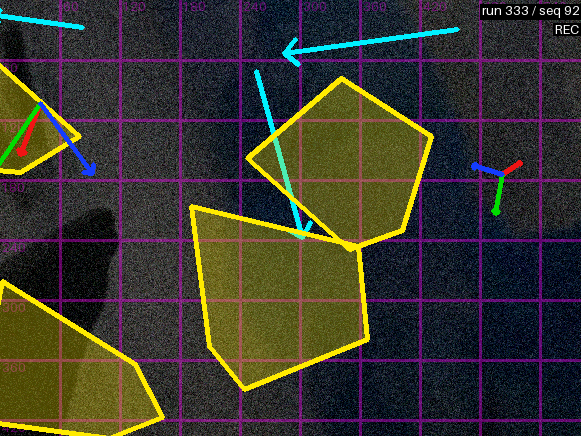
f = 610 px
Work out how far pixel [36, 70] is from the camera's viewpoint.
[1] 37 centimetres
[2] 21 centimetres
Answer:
[2]
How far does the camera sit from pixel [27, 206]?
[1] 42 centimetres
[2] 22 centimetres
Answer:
[2]
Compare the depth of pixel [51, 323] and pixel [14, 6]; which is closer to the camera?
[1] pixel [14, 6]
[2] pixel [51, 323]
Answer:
[2]
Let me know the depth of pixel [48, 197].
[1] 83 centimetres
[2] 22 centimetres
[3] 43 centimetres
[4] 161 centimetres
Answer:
[2]
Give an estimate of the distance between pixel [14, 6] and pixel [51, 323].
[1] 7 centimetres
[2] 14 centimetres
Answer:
[2]
